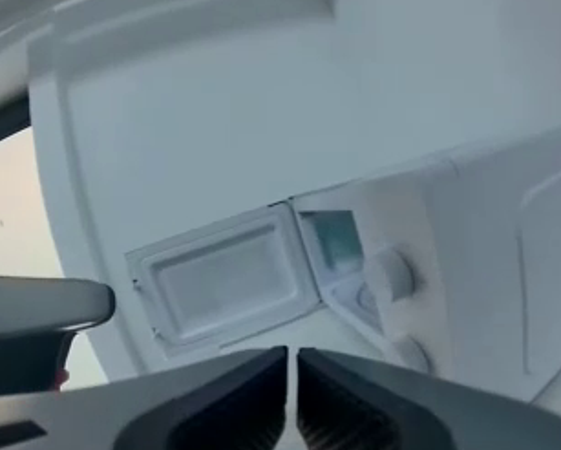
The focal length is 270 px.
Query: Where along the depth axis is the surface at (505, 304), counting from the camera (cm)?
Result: 15.8cm
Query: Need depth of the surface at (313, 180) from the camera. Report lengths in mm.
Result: 817mm
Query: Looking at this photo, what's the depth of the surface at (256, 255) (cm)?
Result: 56.3cm
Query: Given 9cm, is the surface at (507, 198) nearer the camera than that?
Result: Nope
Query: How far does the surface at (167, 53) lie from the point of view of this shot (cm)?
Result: 75.5cm
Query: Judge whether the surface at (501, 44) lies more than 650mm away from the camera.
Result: Nope
